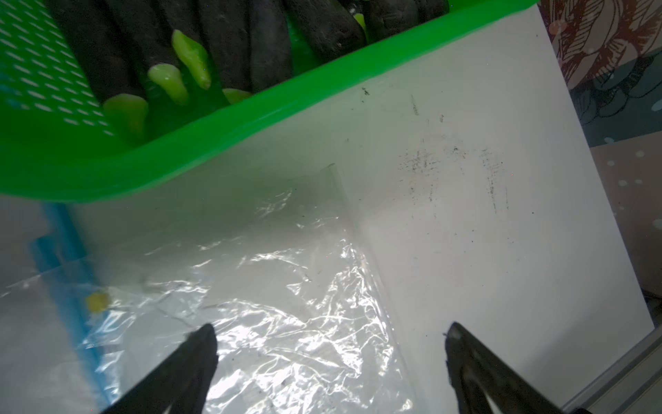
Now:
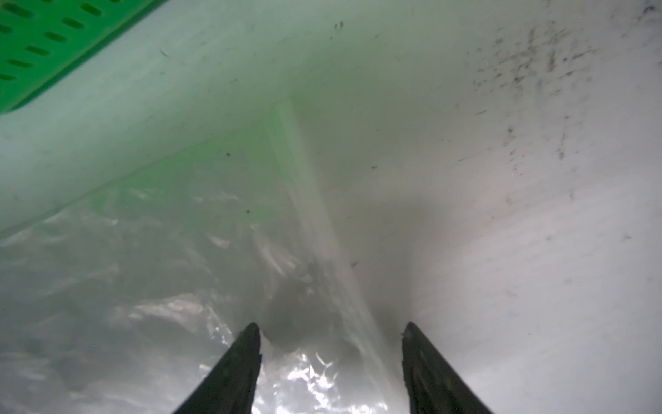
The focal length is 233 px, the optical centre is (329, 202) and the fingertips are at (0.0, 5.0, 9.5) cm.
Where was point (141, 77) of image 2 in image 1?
[257, 150]
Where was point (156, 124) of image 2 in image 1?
[263, 172]
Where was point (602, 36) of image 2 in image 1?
[441, 156]
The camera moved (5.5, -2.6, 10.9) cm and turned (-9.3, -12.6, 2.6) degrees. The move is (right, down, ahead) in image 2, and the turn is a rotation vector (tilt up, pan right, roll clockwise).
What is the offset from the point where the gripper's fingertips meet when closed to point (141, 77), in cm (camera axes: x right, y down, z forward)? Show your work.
In image 1: (257, 150)
Lens distortion: small
Corrected for the turn = (257, 150) rotated by (9.3, 12.6, -2.6) degrees = (305, 114)
Shift in x = 305 - 141 = 164 px
Pixels from centre = 305 - 329 = -24 px
Depth = (focal length * move right - pixels from centre * move ahead) / shift = (233 * 5.5 - (-24) * 10.9) / 164 = (1281.5 - (-261.6)) / 164 = 1543.1 / 164 = 9.4 cm
Right of the camera ~ -7.6 cm
Down from the camera ~ -4.7 cm
Offset = (right, down, depth) - fingertips = (-7.6, -4.7, 9.4) - (0.0, 5.0, 9.5) = (-7.6, -9.7, -0.1) cm
Is that point where the fingertips would close? no
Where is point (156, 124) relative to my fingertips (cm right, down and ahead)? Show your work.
In image 1: (263, 172)
Lens distortion: small
Corrected for the turn = (263, 172) rotated by (9.3, 12.6, -2.6) degrees = (313, 136)
Shift in x = 313 - 156 = 157 px
Pixels from centre = 313 - 329 = -16 px
Depth = (focal length * move right - pixels from centre * move ahead) / shift = (233 * 5.5 - (-16) * 10.9) / 157 = (1281.5 - (-174.4)) / 157 = 1455.9 / 157 = 9.3 cm
Right of the camera ~ -6.9 cm
Down from the camera ~ -2.9 cm
Offset = (right, down, depth) - fingertips = (-6.9, -2.9, 9.3) - (0.0, 5.0, 9.5) = (-6.9, -7.9, -0.2) cm
Is that point where the fingertips would close? no
